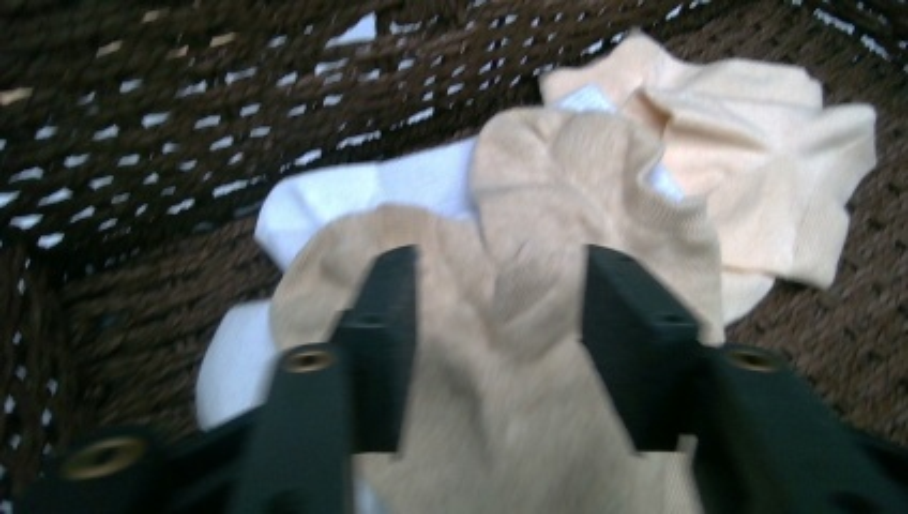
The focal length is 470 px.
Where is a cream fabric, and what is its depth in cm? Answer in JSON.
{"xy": [769, 155], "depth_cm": 18.1}
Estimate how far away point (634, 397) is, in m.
0.078
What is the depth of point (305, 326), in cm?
12.7
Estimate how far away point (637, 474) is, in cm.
10.2
